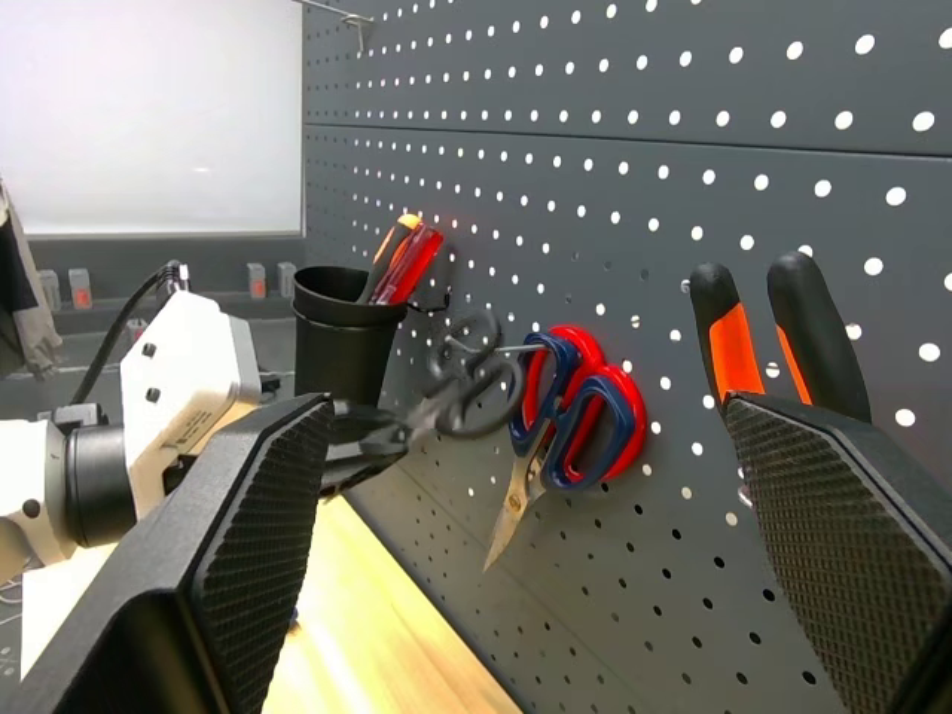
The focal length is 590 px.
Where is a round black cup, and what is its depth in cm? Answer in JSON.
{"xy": [345, 338], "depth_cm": 40.4}
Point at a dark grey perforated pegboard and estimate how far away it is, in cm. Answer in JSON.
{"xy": [632, 595], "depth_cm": 30.5}
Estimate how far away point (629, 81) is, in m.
0.262
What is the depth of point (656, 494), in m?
0.279
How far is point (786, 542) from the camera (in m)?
0.086
